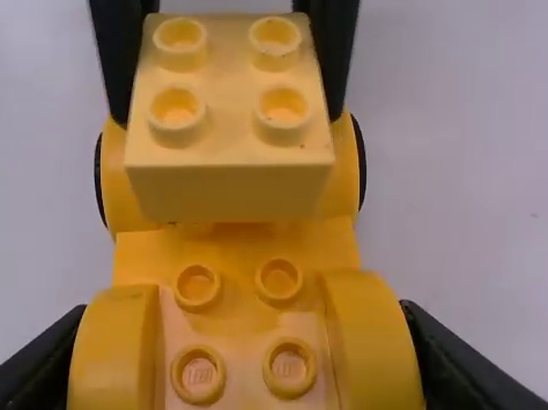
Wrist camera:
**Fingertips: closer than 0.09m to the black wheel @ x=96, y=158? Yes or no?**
Yes.

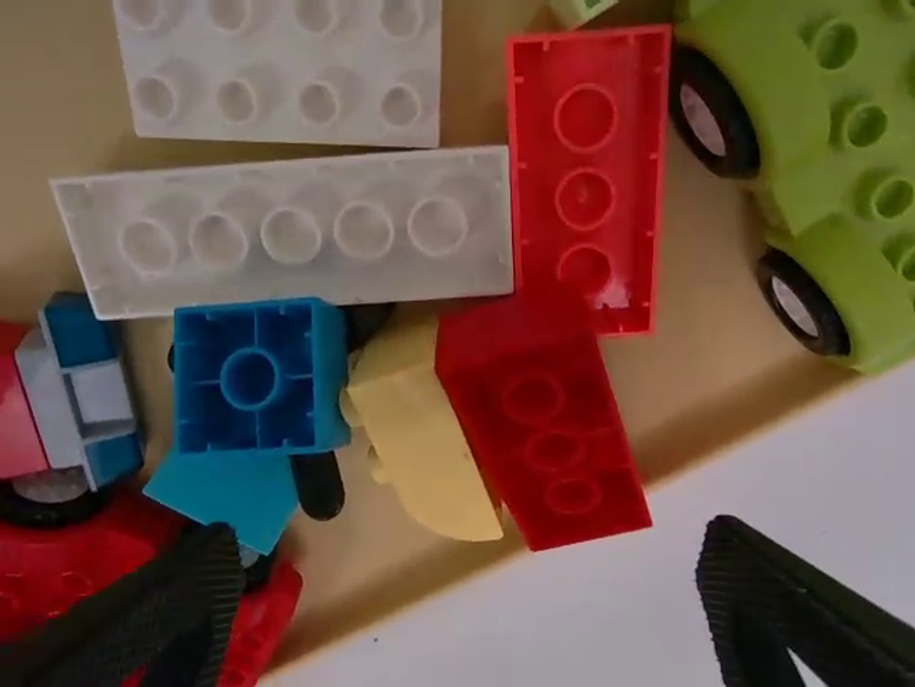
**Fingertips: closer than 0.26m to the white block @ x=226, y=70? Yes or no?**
Yes.

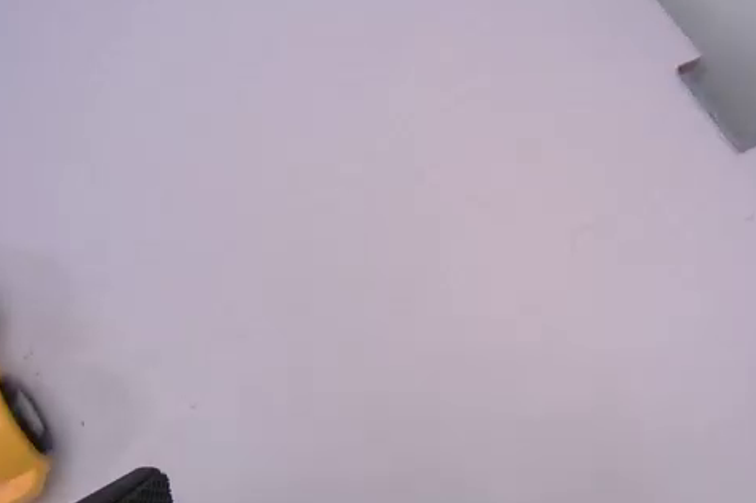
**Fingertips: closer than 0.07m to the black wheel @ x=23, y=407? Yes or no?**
No.

